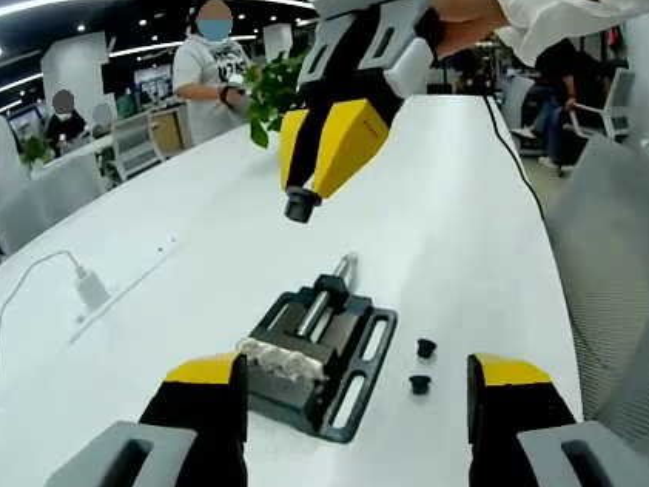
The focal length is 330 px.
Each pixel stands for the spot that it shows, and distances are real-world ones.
The distance of the spot at pixel x=495, y=204 from the spot at pixel x=77, y=165 is about 1472 mm.
Of the spot at pixel x=455, y=22 and the spot at pixel x=617, y=154, the lower depth value goes to the spot at pixel x=455, y=22.
The spot at pixel x=444, y=130 and the spot at pixel x=455, y=22 are 927 mm apart.
The spot at pixel x=174, y=332 and the spot at pixel x=372, y=270 are 264 mm apart.
In camera coordinates, the spot at pixel x=495, y=204 has a depth of 524 mm.
Comparing the spot at pixel x=444, y=130 and the spot at pixel x=372, y=270, the more distant object is the spot at pixel x=444, y=130.
The depth of the spot at pixel x=174, y=332 is 359 mm.
